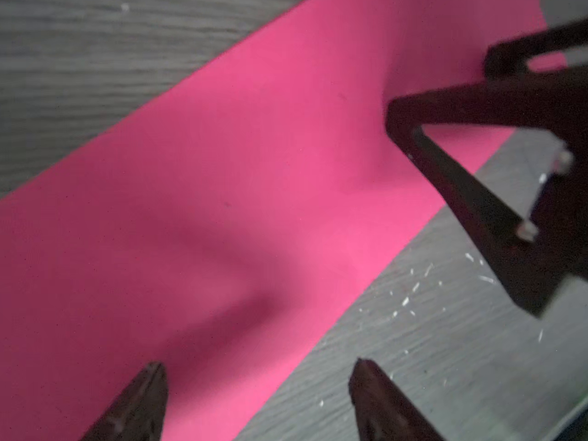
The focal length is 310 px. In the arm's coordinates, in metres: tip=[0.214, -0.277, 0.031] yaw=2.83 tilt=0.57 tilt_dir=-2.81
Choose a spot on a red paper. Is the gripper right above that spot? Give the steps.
Red paper: at (195, 244)
Spot straight below the gripper: (230, 349)
Offset right in the image ≈ -0.013 m
Offset up in the image ≈ 0.039 m
Image right, in the arm's axes = (cos(yaw), sin(yaw)) = (cos(2.83), sin(2.83)) = (-0.952, 0.307)
Image up, in the arm's axes = (-sin(yaw), cos(yaw)) = (-0.307, -0.952)
Move = offset right × image right + offset up × image up = -0.013 × (-0.952, 0.307) + 0.039 × (-0.307, -0.952) = (0.000, -0.041) m
New position = tip + move = (0.214, -0.277) + (0.000, -0.041) = (0.214, -0.318) m
Distance to move = √(0.000² + (-0.041)²) = 0.041 m
Lined up (within 0.02 m)? 0.041 ≥ 0.02, so no
